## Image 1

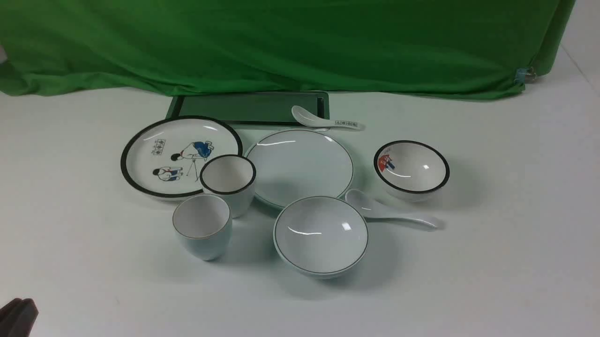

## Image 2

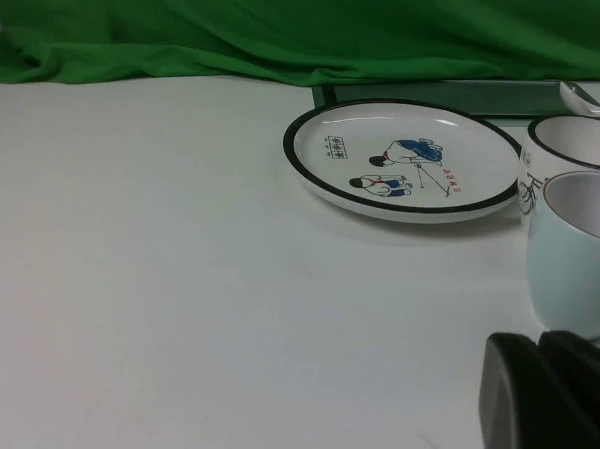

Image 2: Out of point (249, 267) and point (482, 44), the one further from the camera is point (482, 44).
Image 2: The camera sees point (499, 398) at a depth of 10 centimeters.
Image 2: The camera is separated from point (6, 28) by 58 centimeters.
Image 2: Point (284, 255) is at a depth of 35 centimeters.
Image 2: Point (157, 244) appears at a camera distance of 36 centimeters.
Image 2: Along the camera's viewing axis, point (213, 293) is 32 centimeters out.
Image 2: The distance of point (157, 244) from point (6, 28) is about 37 centimeters.
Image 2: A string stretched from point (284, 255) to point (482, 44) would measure 39 centimeters.
